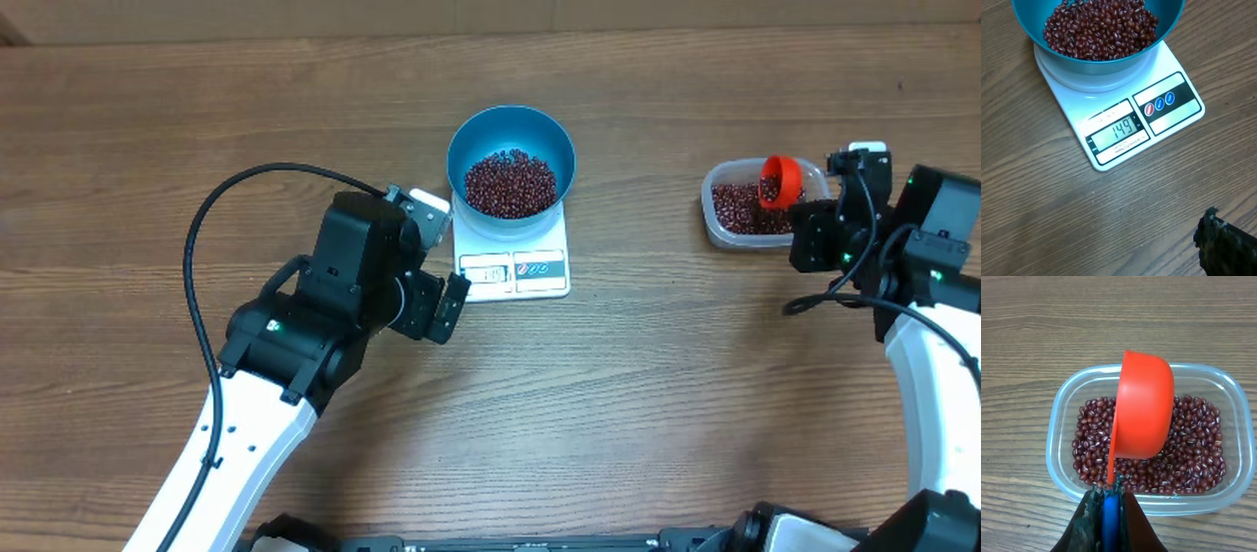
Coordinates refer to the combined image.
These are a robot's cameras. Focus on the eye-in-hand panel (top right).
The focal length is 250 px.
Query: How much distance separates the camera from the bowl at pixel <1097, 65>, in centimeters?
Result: 22.4
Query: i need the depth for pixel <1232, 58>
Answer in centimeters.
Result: 35.1
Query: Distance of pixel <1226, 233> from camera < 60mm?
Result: No.
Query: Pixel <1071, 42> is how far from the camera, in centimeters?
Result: 27.2
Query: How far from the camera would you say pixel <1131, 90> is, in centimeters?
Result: 30.2
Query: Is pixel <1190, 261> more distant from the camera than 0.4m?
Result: No.
